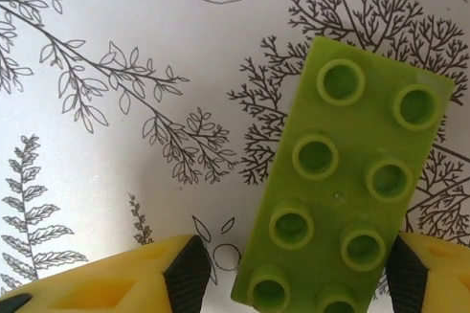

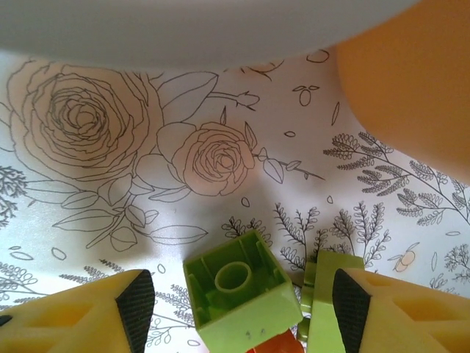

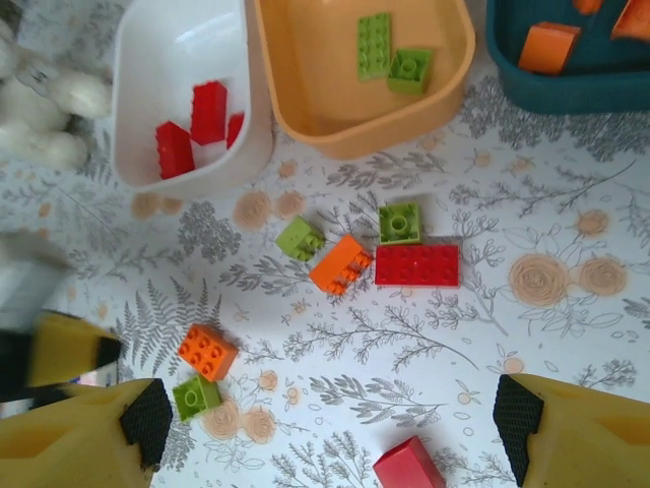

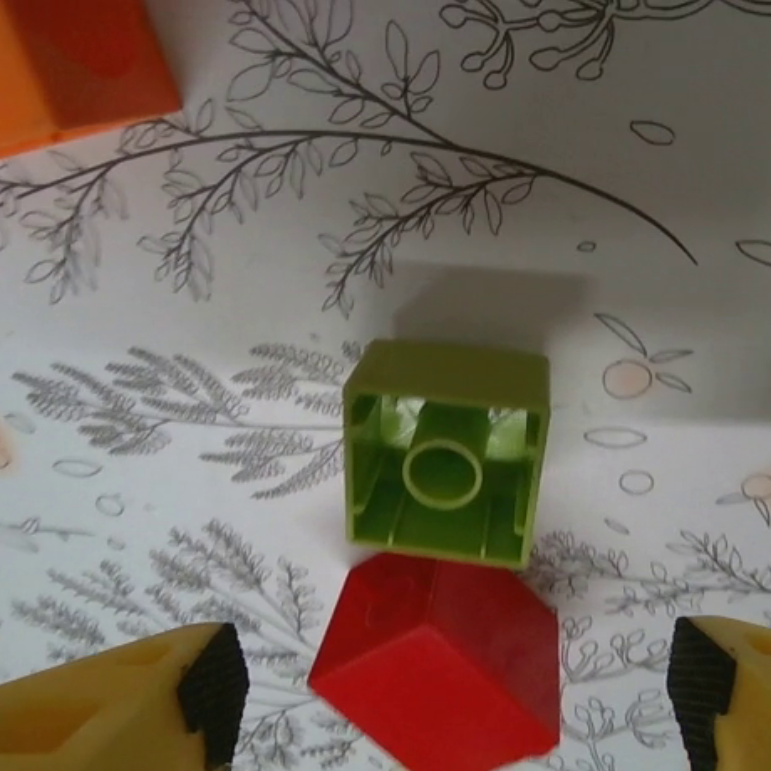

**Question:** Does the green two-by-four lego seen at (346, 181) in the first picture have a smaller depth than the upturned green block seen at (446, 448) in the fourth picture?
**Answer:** Yes.

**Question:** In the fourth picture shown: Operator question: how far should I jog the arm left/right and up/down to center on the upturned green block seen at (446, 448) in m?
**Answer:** 0.002 m to the left; 0.016 m up.

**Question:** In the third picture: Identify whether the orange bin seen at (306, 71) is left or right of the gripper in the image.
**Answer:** Left.

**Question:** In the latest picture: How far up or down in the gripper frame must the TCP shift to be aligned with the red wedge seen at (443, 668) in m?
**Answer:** 0.020 m down.

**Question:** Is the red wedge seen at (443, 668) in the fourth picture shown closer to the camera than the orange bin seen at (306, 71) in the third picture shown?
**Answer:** Yes.

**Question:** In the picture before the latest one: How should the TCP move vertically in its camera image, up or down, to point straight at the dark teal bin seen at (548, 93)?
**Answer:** Up.

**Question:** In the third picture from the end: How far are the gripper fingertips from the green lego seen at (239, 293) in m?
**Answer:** 0.005 m.

